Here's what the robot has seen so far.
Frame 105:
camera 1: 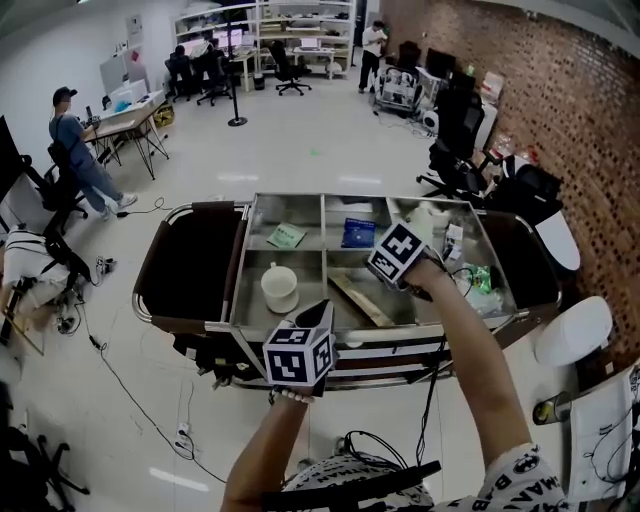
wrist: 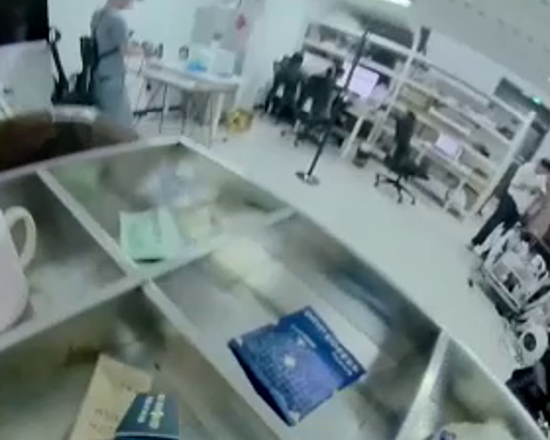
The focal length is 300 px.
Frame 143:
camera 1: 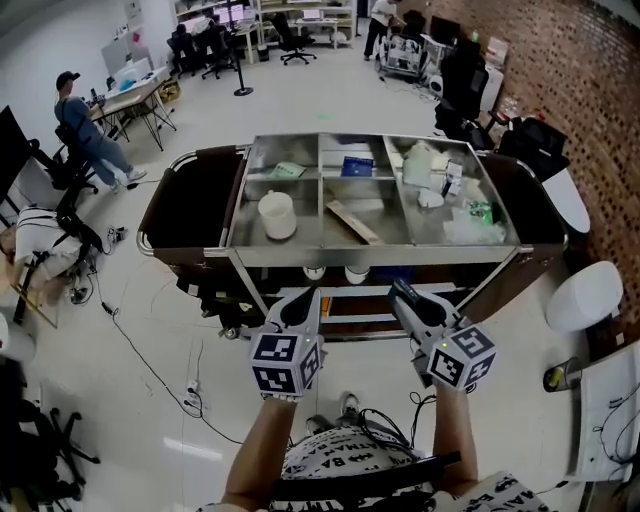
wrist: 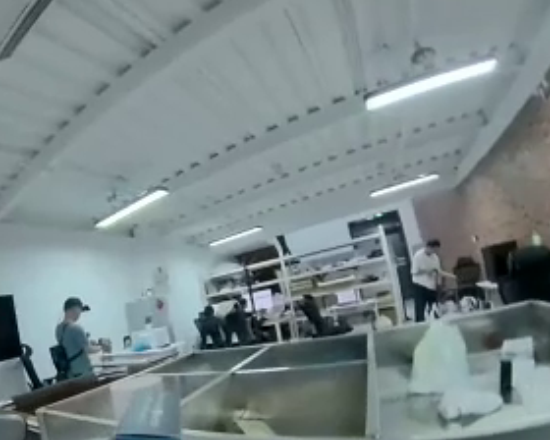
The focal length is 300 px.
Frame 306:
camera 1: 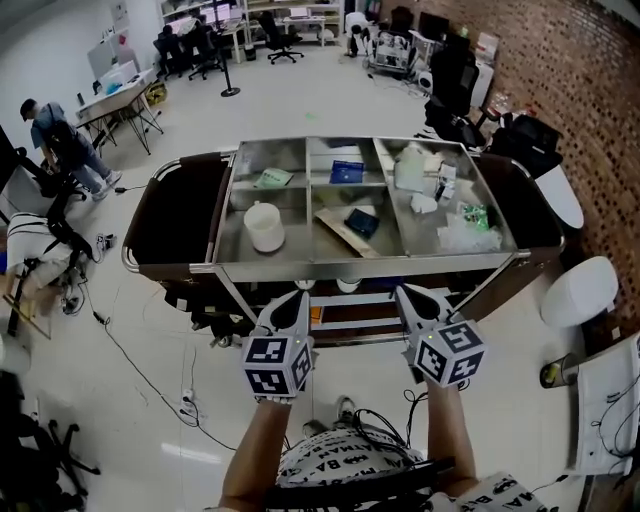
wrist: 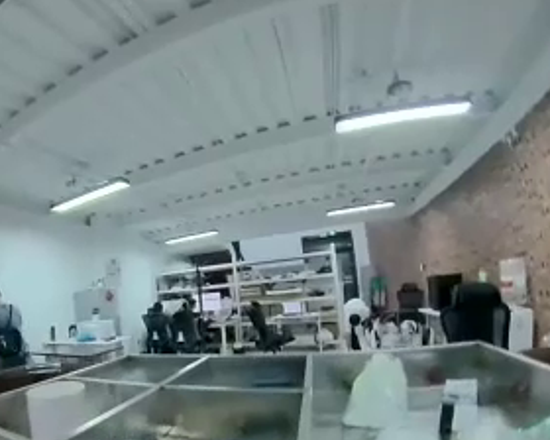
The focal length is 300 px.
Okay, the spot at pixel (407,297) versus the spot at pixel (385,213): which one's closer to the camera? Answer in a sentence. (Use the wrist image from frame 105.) I'd say the spot at pixel (407,297).
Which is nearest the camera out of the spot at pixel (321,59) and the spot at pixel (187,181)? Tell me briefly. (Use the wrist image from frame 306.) Going with the spot at pixel (321,59).
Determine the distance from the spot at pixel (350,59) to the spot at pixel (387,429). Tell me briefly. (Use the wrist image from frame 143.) Just about 2.705m.
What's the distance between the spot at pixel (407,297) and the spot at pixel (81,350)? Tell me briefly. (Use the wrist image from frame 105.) 0.313m
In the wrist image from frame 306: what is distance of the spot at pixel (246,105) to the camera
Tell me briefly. Maybe 2.690m.
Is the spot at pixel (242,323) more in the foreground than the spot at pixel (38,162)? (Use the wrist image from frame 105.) Yes.
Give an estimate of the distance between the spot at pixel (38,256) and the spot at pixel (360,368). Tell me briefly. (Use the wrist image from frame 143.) Around 3.810m.
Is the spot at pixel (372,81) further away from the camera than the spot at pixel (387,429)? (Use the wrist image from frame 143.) Yes.
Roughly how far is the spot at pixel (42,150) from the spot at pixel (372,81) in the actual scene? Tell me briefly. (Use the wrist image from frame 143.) About 3.017m.
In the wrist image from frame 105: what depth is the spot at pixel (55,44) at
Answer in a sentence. The camera is 2.120m from the spot at pixel (55,44).
